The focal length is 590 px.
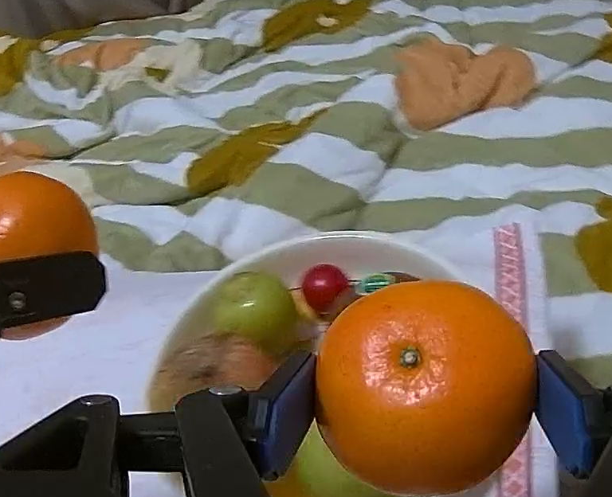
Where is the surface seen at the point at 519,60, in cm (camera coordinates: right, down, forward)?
(31.8, -28.8, 83.2)

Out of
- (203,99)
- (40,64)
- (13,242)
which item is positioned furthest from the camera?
(40,64)

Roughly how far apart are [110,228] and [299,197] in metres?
0.295

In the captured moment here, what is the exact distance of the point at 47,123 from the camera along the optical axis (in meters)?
1.042

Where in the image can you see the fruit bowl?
(173, 336)

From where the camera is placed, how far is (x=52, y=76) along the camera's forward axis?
110.0cm

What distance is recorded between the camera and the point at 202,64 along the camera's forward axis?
1.109 metres

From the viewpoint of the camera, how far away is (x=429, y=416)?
0.369 ft

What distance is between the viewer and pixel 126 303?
439mm

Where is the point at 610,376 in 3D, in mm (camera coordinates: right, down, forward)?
(239, 106, 425)

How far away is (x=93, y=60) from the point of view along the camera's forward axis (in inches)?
44.97

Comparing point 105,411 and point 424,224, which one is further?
point 424,224

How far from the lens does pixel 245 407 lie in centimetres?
11.1

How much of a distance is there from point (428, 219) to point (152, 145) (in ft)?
1.570

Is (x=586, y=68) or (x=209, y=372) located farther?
(x=586, y=68)

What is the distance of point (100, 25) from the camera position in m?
1.407

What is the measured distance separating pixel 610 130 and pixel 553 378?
0.711m

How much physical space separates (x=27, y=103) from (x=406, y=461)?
1167 millimetres
